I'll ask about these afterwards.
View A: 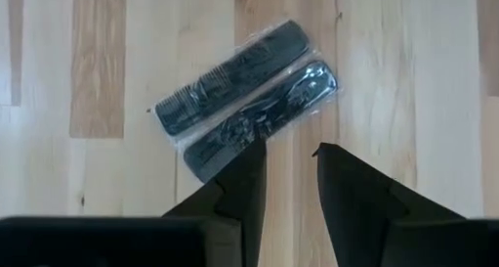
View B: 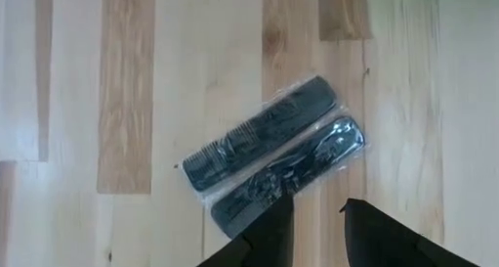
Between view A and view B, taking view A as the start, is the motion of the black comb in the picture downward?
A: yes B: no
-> A
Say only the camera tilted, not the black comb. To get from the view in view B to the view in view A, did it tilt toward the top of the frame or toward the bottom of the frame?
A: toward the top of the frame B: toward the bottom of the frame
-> B
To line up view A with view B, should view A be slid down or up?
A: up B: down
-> B
